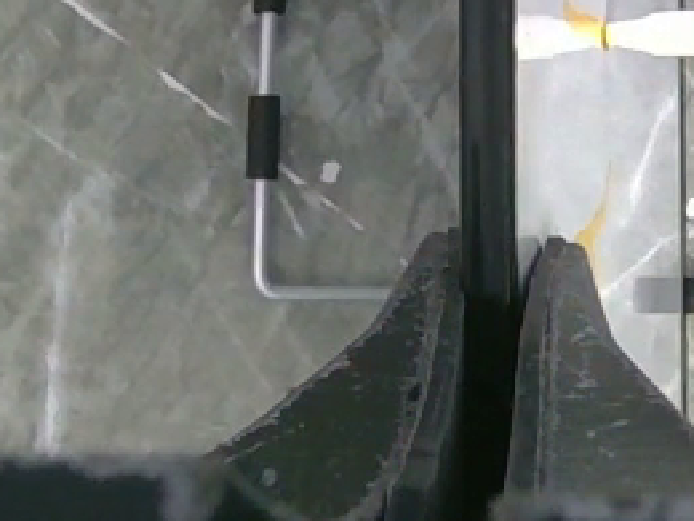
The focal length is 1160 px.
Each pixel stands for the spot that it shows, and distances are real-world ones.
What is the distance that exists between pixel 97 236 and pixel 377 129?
93mm

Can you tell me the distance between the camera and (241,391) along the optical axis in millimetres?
376

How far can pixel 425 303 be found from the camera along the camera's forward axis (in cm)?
11.6

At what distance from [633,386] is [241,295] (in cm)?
28.5

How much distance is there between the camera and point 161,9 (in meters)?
0.361

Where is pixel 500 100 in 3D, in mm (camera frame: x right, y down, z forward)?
(16, -17, 120)

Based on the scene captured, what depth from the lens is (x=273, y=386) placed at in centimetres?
37.8

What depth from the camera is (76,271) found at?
1.176 feet

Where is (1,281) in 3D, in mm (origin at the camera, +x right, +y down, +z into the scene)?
(-95, 5, 352)

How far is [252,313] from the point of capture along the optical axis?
375mm

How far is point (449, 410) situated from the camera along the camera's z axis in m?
0.091

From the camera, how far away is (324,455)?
83 mm

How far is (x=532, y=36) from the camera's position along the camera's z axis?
0.425ft

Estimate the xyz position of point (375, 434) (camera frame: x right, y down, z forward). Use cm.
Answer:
(0.2, 1.2, 8.7)
